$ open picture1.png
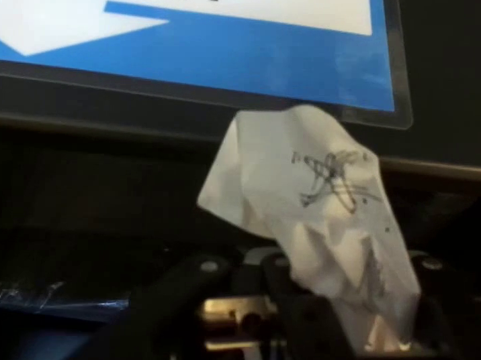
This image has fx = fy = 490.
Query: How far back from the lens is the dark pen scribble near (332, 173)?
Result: 0.138 m
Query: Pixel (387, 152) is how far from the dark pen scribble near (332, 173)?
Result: 0.052 m
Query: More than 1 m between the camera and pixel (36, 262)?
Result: No
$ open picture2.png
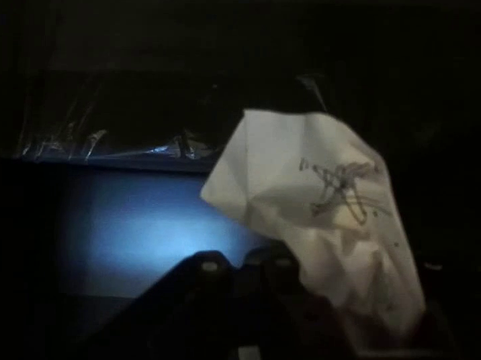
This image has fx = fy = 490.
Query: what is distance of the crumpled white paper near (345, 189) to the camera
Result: 0.136 m
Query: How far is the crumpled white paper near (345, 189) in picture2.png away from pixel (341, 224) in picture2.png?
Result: 0.010 m
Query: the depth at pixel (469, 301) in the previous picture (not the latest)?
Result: 0.101 m
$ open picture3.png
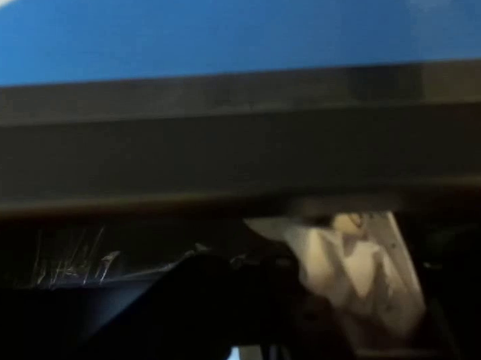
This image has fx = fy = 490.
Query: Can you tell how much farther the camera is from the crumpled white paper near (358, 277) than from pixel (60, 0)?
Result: 0.025 m
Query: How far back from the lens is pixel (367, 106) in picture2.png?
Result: 0.405 m
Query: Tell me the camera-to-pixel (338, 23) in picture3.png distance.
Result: 0.090 m
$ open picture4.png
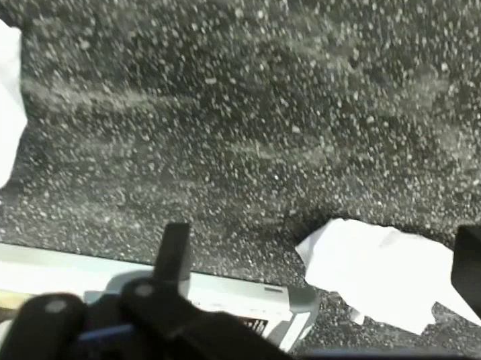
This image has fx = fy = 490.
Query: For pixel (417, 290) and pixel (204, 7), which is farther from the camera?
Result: Pixel (417, 290)
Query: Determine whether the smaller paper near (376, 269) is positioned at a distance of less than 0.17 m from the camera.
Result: No
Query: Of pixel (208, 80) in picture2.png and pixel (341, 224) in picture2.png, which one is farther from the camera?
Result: Pixel (208, 80) in picture2.png
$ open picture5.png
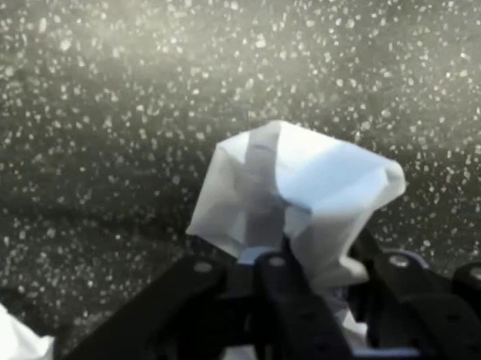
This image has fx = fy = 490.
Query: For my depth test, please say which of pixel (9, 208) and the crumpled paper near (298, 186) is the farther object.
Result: Pixel (9, 208)
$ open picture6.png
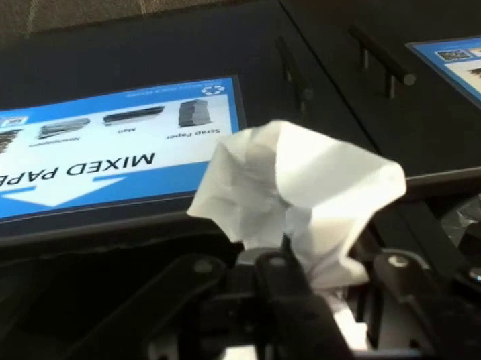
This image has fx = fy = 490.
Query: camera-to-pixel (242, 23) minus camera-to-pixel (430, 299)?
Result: 0.618 m
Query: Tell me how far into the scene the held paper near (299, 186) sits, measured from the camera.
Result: 0.145 m
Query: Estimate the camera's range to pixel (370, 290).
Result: 0.127 m
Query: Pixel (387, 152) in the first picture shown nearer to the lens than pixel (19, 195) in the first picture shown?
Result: Yes
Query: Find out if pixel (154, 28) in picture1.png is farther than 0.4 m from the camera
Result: No
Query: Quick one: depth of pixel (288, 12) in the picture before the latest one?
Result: 0.172 m
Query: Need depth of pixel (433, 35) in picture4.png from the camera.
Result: 0.278 m
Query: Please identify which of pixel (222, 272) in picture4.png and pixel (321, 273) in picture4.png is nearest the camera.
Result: Pixel (321, 273) in picture4.png
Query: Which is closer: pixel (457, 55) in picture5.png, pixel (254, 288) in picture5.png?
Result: Pixel (254, 288) in picture5.png
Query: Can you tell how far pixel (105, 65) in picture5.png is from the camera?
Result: 0.173 m
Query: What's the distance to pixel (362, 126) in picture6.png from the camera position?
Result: 0.397 m
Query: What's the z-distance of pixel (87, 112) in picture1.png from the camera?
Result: 0.175 m
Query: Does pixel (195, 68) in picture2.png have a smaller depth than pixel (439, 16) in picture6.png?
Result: Yes
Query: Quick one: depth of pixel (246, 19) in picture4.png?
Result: 0.267 m
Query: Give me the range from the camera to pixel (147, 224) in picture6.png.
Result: 0.329 m
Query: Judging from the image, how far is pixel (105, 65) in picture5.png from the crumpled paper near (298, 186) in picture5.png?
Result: 0.084 m
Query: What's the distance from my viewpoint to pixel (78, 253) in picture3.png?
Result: 0.470 m
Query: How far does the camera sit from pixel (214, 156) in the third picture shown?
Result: 0.086 m
